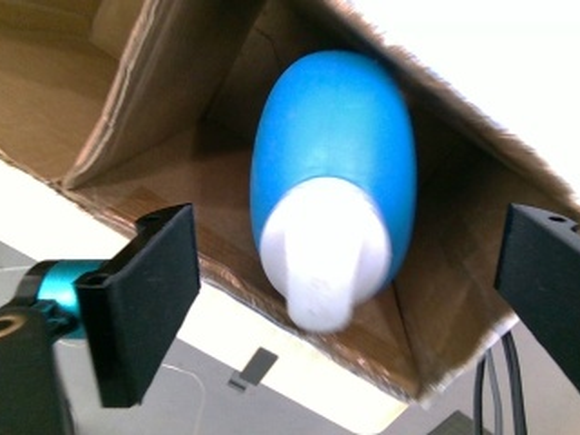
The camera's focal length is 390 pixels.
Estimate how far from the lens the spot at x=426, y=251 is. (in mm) 218 millimeters
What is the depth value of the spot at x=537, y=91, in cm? 25.1 centimeters
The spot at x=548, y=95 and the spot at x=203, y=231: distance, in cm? 24.2 centimeters
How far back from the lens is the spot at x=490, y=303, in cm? 14.5 centimeters
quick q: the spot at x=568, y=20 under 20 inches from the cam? Yep
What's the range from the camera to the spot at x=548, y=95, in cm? 25.1 centimeters
